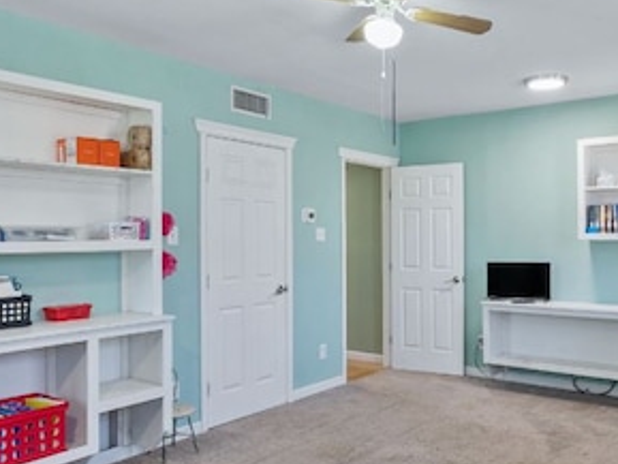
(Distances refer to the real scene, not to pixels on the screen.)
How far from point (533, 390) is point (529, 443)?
4.63 ft

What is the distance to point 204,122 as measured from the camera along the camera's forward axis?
4436mm

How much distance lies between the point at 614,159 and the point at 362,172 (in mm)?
2708

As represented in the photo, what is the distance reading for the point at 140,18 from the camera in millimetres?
3543

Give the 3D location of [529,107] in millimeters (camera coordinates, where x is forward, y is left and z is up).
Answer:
(5355, -1981, 1108)

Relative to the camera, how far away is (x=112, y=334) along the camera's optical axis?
3.48m

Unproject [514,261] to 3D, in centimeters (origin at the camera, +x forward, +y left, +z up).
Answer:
(541, -187, -27)

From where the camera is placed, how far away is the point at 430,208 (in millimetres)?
5922

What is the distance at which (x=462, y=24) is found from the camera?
8.81ft

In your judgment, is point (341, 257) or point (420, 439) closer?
point (420, 439)

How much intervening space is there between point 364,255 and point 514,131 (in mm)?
2082

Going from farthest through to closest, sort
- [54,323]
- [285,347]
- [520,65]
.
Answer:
[285,347] → [520,65] → [54,323]

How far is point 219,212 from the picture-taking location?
456 cm

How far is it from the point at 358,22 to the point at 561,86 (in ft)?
6.57

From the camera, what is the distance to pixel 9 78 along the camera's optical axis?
323cm

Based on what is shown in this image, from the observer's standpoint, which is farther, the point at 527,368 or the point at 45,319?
the point at 527,368

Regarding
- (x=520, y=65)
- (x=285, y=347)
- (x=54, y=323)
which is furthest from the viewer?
(x=285, y=347)

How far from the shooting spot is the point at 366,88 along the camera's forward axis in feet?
16.2

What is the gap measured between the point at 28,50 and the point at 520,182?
3858mm

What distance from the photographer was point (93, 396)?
3.35m

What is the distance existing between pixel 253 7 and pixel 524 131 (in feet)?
10.1

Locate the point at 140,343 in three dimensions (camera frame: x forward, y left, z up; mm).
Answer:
(3849, 962, -660)
